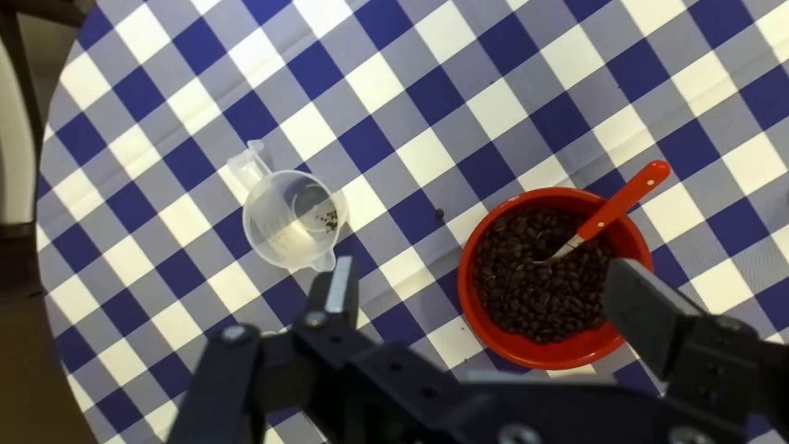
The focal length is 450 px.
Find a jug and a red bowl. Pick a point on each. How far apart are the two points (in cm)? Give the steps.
Jug: at (294, 213), depth ≈ 46.5 cm
Red bowl: at (579, 350), depth ≈ 40.7 cm
Difference in the image plane ≈ 29.7 cm
Depth difference = 46.5 - 40.7 = 5.8 cm
Straight-line distance = √(difference in the image plane² + depth difference²) = √(29.7² + 5.8²) = 30.3 cm
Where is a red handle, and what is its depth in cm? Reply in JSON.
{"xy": [606, 214], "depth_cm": 36.3}
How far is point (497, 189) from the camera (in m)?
0.440
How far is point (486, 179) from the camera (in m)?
0.440
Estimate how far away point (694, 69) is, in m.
0.409
